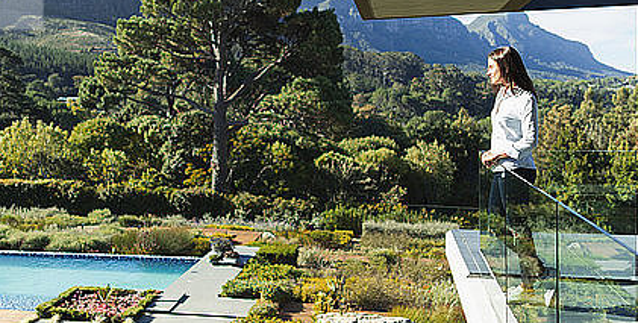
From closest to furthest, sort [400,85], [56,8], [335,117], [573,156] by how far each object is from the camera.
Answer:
[573,156], [335,117], [400,85], [56,8]

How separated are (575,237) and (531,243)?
67 cm

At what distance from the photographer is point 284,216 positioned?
14.5m

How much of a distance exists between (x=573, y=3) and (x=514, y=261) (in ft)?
14.6

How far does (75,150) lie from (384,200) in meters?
9.20

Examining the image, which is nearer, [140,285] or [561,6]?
[561,6]

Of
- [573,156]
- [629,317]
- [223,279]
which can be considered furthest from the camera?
[223,279]

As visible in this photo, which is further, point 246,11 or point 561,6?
point 246,11

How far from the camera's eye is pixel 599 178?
229 inches

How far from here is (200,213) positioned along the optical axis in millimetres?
14530

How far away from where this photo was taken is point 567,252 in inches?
89.3

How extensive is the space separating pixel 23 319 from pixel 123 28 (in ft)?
30.7

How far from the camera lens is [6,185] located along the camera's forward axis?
1460cm

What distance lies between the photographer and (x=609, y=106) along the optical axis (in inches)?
793

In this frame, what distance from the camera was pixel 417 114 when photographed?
28.4 meters

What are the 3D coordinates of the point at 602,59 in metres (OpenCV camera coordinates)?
(16.55, -5.98, 36.80)

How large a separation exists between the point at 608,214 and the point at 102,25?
44.3 m

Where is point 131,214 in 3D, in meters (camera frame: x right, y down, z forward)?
(-4.63, 1.31, 14.57)

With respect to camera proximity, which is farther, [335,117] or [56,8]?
[56,8]

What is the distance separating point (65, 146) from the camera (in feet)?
58.2

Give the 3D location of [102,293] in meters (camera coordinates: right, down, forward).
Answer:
(-2.96, 1.80, 8.07)

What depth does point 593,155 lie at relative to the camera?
6.13 m

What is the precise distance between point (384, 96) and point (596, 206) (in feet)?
81.4
